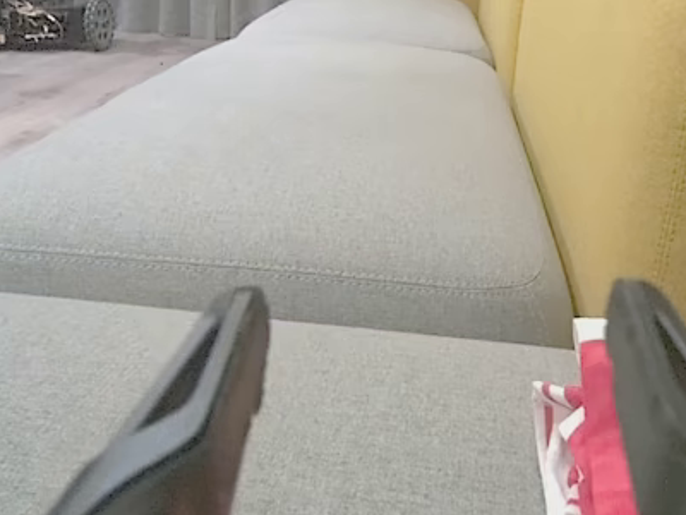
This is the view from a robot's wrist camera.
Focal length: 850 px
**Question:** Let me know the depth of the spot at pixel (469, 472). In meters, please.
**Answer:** It's roughly 0.344 m from the lens.

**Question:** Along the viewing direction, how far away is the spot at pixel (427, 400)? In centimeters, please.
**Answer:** 40.0 cm.

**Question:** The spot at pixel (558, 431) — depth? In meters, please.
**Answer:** Depth: 0.344 m.

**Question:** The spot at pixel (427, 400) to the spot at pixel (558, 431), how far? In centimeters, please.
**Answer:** Around 7.4 cm.

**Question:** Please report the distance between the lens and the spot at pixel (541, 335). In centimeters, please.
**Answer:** Depth: 66.6 cm.

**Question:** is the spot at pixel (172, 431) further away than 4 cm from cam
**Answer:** yes

